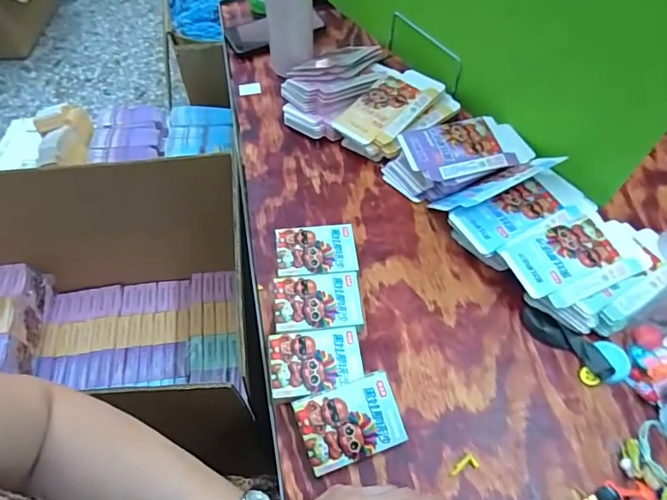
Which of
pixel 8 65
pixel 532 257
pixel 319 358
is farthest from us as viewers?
pixel 8 65

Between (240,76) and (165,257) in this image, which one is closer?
(240,76)

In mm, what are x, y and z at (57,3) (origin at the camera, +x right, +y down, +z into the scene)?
(-1165, -1041, 1929)

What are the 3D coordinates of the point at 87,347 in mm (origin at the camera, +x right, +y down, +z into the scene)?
(-447, 177, 833)

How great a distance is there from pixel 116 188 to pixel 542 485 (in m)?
0.622

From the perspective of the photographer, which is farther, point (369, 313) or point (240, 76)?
point (240, 76)

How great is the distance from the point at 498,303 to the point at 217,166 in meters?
0.396

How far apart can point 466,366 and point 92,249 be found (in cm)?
65.0

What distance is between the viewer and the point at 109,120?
94.1 cm

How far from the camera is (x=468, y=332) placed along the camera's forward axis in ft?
1.687

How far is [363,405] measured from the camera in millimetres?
431

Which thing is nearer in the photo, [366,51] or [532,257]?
[532,257]

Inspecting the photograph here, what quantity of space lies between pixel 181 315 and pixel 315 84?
1.613ft

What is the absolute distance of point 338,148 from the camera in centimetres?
65.3

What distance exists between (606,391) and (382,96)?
1.458 ft

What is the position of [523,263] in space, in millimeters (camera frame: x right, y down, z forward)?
(207, 14, 520)

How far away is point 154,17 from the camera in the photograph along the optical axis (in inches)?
71.05

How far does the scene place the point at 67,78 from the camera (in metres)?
1.671

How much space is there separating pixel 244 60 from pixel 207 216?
26.1 centimetres

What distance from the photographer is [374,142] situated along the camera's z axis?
619 millimetres

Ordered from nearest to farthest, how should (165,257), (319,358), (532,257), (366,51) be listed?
1. (319,358)
2. (532,257)
3. (366,51)
4. (165,257)

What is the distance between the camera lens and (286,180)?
0.624 metres

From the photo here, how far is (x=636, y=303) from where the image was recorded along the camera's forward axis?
0.497 metres
